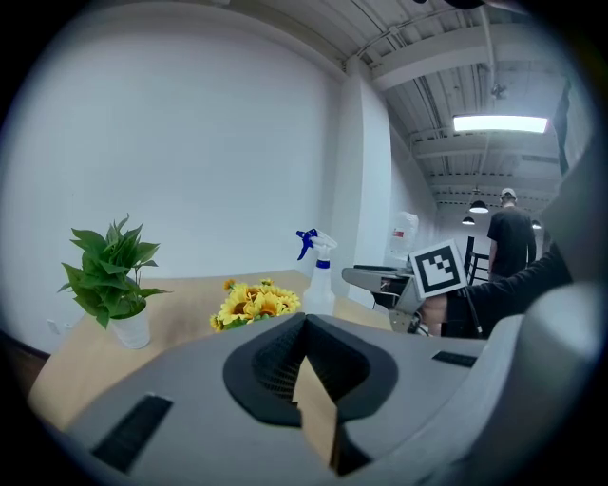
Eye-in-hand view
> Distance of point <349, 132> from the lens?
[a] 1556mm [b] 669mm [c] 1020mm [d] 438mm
c
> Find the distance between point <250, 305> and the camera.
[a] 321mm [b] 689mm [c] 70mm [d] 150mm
a
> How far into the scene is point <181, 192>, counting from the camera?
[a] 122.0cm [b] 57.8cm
b
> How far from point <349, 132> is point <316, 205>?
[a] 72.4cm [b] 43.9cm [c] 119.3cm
a
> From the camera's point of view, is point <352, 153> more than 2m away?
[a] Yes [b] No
b
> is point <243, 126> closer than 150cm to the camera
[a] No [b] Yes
b
